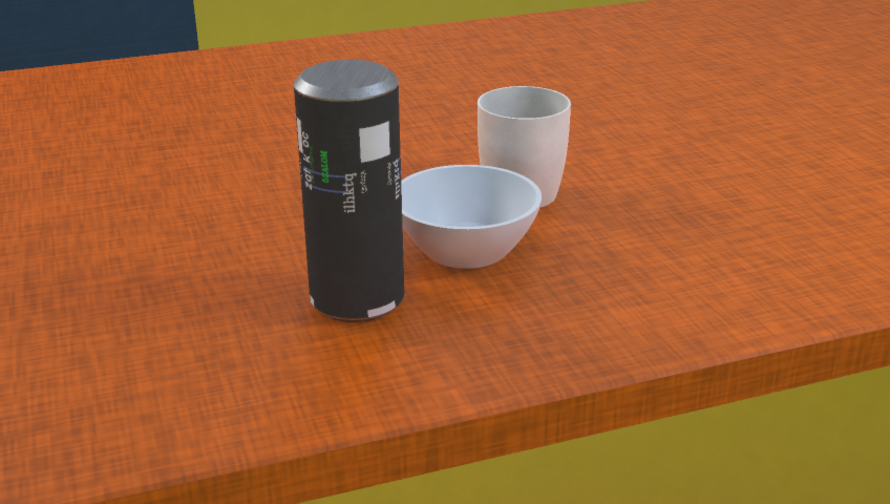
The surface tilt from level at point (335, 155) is 90°.
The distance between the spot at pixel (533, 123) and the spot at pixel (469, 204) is 0.06 metres.
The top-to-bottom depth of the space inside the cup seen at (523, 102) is 0.06 metres.
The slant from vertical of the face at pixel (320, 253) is 0°.
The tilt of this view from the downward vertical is 62°.
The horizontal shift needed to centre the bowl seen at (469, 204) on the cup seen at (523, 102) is 0.09 metres.
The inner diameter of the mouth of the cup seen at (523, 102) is 0.06 metres.
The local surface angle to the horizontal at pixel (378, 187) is 90°.
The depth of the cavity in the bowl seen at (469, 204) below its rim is 0.03 metres.
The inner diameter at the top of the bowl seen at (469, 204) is 0.08 metres.
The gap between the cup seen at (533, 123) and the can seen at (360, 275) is 0.12 metres.
